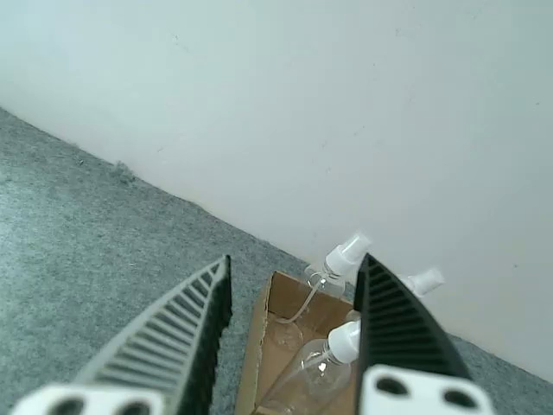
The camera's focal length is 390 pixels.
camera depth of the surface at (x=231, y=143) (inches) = 19
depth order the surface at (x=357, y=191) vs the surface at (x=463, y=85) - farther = surface at (x=357, y=191)
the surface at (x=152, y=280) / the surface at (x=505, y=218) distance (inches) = 16
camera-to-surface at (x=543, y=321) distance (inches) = 20
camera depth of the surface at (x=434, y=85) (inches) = 16
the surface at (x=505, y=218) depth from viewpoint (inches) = 18
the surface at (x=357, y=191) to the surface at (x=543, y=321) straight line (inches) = 12
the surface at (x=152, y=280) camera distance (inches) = 14
